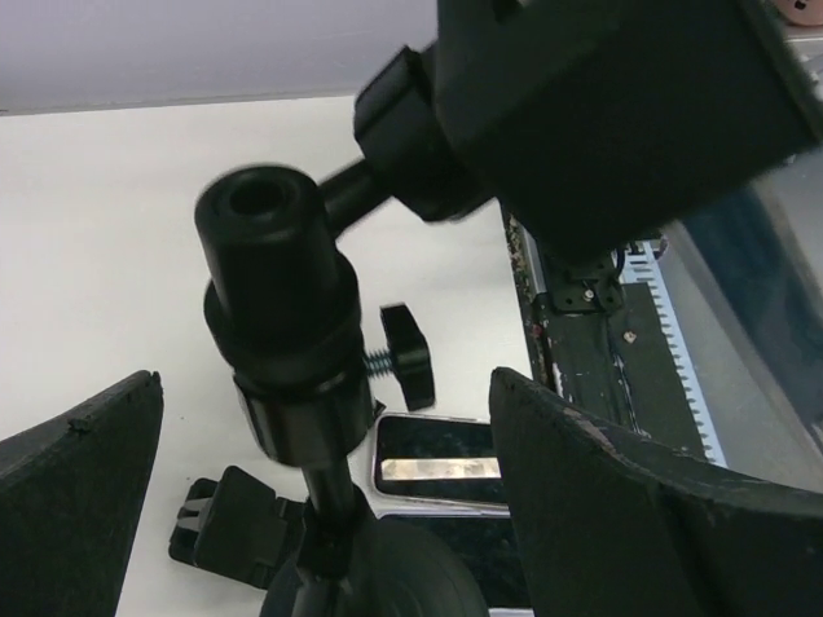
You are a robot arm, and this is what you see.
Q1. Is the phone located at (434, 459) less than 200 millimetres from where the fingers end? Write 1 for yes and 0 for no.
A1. 0

